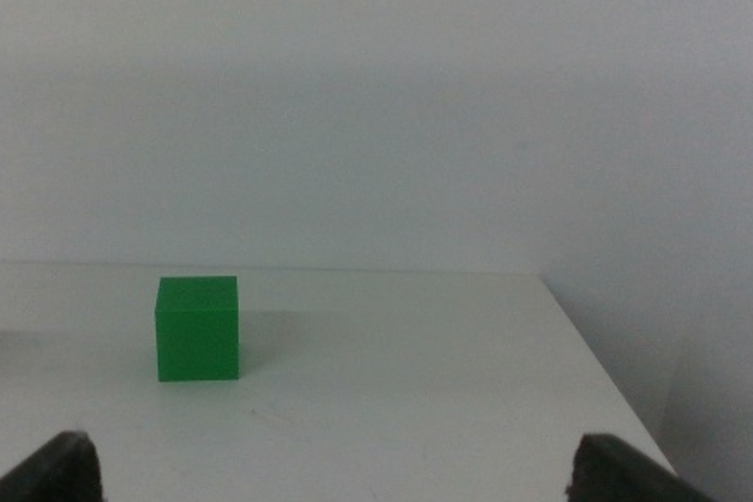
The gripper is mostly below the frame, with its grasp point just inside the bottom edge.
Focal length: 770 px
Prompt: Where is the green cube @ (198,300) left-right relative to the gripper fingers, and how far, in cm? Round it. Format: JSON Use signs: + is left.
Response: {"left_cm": 7}

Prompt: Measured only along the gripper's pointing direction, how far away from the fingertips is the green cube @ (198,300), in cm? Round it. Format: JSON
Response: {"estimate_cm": 35}

